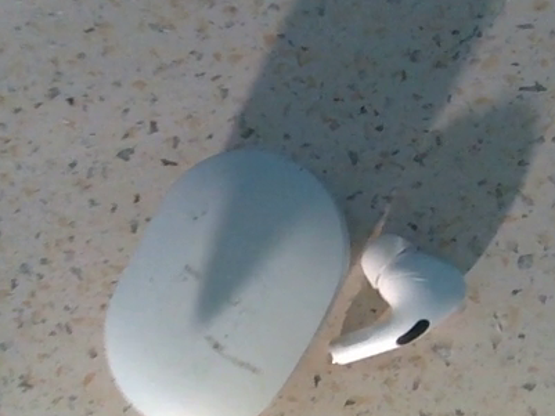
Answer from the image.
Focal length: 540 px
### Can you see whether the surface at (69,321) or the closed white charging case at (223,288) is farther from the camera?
Farther: the surface at (69,321)

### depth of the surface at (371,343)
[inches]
Around 4.4 in.

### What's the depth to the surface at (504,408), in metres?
It's about 0.115 m away.

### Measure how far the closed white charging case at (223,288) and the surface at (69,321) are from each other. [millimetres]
Estimated: 55 mm.

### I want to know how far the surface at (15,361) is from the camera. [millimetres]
138 mm, roughly.

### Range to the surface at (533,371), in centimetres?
Somewhere near 11.4 cm.

